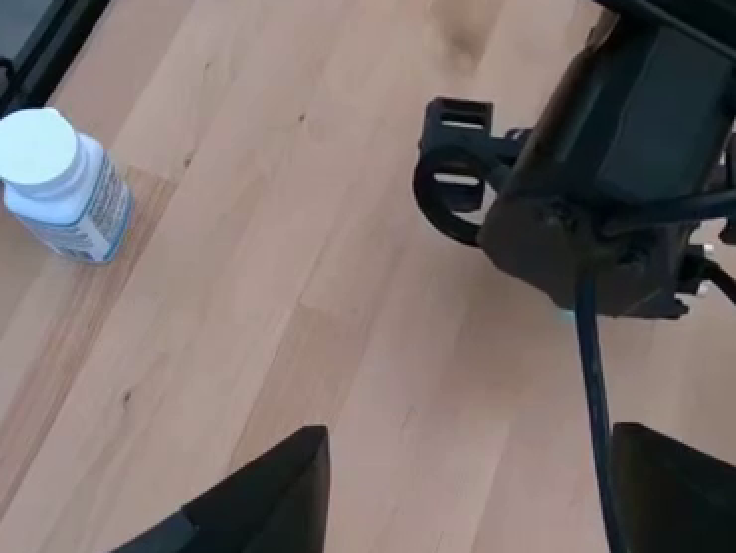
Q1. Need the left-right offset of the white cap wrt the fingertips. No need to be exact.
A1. 191 millimeters left.

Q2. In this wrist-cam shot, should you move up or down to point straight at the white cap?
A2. Up.

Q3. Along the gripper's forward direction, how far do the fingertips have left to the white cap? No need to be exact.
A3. 217 millimeters.

